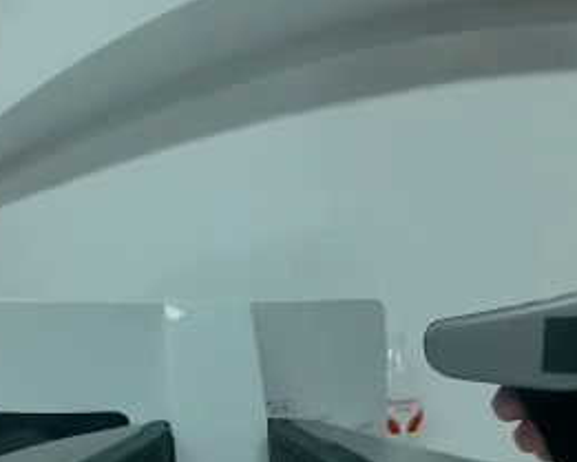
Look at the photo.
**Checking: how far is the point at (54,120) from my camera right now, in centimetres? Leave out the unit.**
68.1

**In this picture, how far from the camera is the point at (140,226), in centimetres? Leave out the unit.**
60.1

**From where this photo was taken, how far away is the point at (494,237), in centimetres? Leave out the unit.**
43.6

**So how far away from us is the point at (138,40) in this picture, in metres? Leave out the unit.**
0.517

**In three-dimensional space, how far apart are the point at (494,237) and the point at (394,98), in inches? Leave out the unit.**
9.9

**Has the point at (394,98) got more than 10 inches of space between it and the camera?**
Yes.

